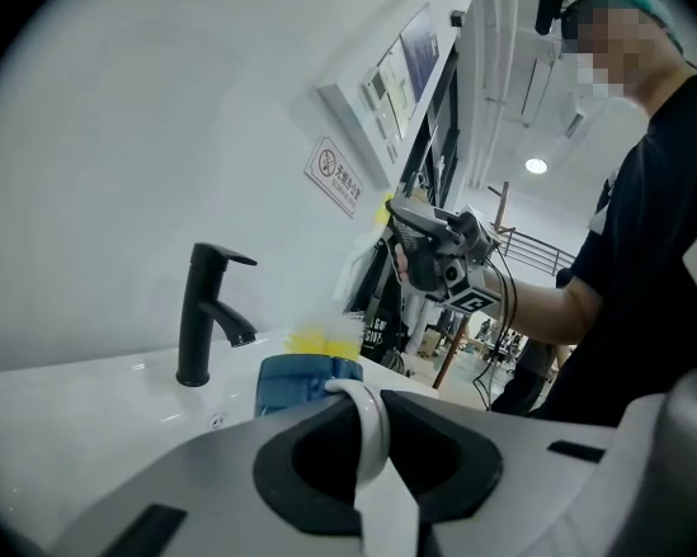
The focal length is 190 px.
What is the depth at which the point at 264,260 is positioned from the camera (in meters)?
0.379

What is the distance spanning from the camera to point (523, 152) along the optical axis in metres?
2.581

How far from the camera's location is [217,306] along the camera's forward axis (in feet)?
0.597

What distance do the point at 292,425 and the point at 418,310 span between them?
4.167ft

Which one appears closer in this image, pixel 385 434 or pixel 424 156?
pixel 385 434

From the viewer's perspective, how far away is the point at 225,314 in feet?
0.572

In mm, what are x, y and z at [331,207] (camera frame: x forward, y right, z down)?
(508, -46, -192)

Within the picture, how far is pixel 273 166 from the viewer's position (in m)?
0.324

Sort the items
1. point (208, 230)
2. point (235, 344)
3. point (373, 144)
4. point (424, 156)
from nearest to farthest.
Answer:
1. point (235, 344)
2. point (208, 230)
3. point (373, 144)
4. point (424, 156)

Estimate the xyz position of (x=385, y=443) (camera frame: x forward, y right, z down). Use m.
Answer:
(0.078, 0.018, 0.086)

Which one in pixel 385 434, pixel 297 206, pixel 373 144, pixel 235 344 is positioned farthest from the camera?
pixel 373 144

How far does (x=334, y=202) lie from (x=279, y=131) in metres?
0.234

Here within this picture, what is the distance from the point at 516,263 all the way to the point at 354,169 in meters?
5.152

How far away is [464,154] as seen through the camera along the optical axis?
343.7 cm

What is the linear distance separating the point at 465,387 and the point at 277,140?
3404mm

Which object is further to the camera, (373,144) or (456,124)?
(456,124)

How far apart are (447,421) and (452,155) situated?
451.7 centimetres

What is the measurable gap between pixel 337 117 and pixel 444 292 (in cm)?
47.0

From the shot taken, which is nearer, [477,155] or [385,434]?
[385,434]

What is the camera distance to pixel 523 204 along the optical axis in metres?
3.262

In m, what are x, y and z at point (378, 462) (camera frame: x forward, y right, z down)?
(0.074, 0.014, 0.096)

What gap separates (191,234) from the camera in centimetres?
24.2

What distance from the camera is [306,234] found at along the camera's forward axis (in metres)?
0.461
